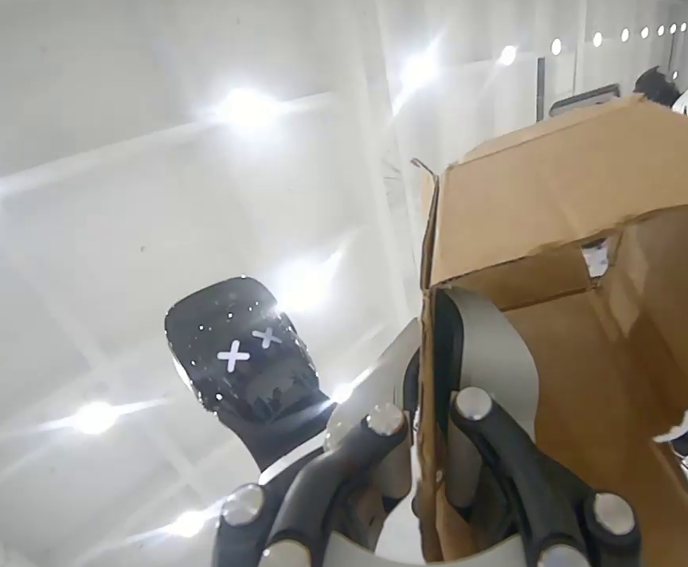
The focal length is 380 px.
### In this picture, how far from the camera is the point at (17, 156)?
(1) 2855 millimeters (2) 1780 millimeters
1

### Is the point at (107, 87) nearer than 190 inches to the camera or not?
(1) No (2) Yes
2

